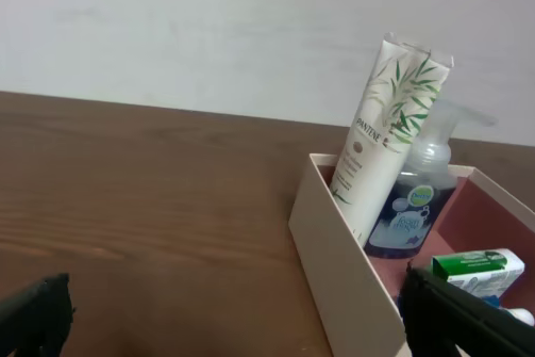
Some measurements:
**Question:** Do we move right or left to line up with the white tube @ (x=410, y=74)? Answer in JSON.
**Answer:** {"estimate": "right"}

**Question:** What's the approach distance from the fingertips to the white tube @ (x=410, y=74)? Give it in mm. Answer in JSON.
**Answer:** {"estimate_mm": 179}

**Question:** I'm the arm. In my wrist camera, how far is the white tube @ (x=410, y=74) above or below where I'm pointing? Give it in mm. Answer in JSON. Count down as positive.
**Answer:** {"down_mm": -23}

